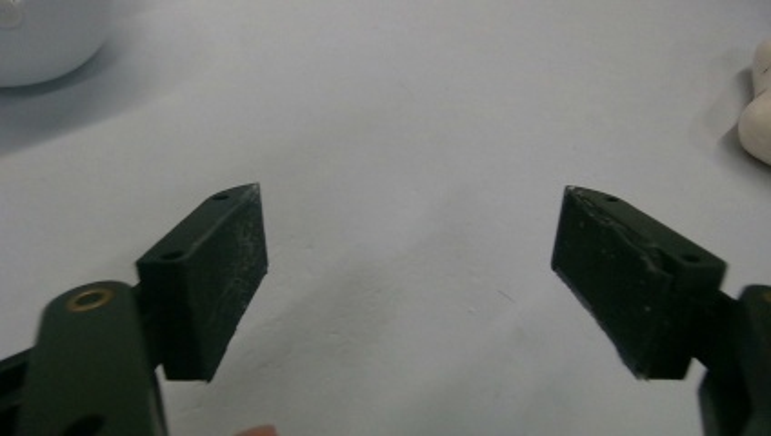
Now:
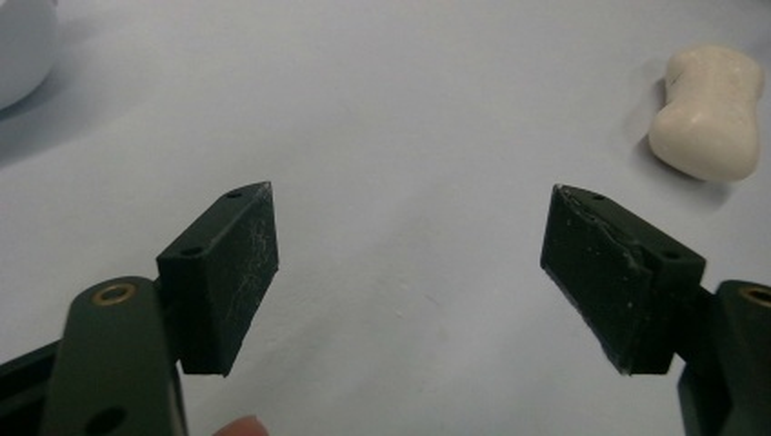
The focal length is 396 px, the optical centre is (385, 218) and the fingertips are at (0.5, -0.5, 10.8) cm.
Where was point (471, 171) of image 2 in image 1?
[539, 163]
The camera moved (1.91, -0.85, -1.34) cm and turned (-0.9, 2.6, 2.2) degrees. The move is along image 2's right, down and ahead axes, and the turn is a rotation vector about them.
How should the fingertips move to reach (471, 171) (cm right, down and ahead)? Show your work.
Same point in image 1: (539, 163)
Lens distortion: small
Corrected for the turn = (539, 163) rotated by (0.9, -2.6, -2.2) degrees = (517, 152)
Parallax in x = 517 - 471 = 46 px
Pixels from centre = 517 - 385 = 132 px
Depth = (focal length * move right - pixels from centre * move ahead) / parallax = (396 * 1.91 - 132 * (-1.34)) / 46 = (756.36 - (-176.88)) / 46 = 933.24 / 46 = 20.3 cm
Right of the camera = (x - centre x) * depth / focal length = (471 - 385) * 20.3 / 396 = 4.4 cm
Down from the camera = (y - centre y) * depth / focal length = (171 - 218) * 20.3 / 396 = -2.4 cm
Offset = (right, down, depth) - fingertips = (4.4, -2.4, 20.3) - (0.5, -0.5, 10.8) = (3.9, -1.9, 9.5) cm
Between the fingers? no
